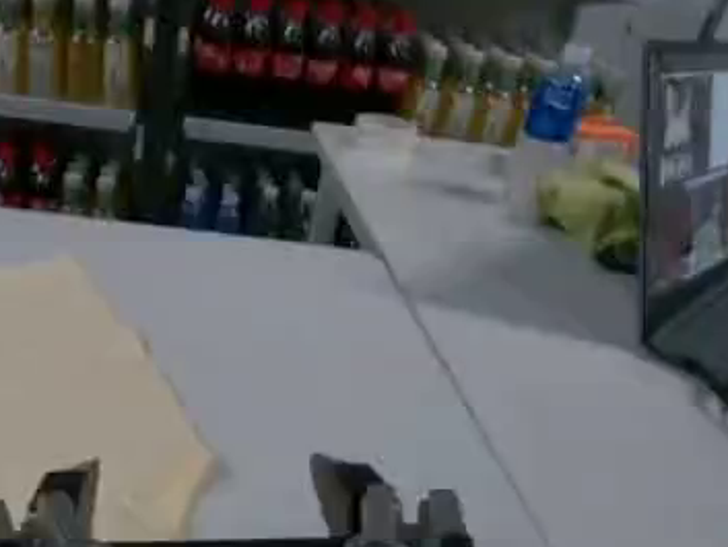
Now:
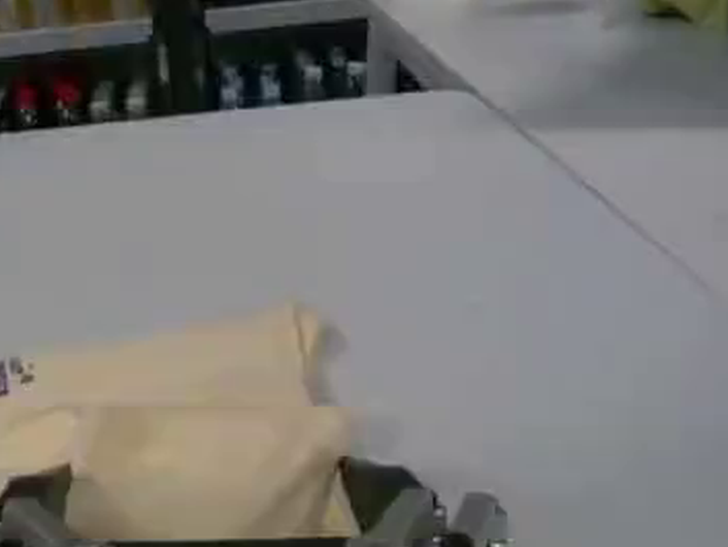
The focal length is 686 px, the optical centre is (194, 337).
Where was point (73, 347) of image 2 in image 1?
[6, 418]
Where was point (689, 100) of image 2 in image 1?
[545, 304]
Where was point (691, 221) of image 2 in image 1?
[511, 409]
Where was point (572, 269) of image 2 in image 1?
[411, 430]
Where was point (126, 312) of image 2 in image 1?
[56, 396]
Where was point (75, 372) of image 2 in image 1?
[4, 439]
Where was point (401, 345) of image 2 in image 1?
[265, 467]
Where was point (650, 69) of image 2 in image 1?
[526, 270]
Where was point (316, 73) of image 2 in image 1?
[273, 193]
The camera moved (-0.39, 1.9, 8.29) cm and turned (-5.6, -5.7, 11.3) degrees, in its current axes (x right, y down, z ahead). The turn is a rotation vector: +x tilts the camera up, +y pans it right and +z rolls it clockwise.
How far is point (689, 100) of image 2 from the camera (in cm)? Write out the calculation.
In image 1: (545, 304)
Lens distortion: too large to triangulate
Depth ~ 52.6 cm
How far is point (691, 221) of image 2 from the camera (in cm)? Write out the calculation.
In image 1: (511, 409)
Lens distortion: too large to triangulate
Depth ~ 37.9 cm
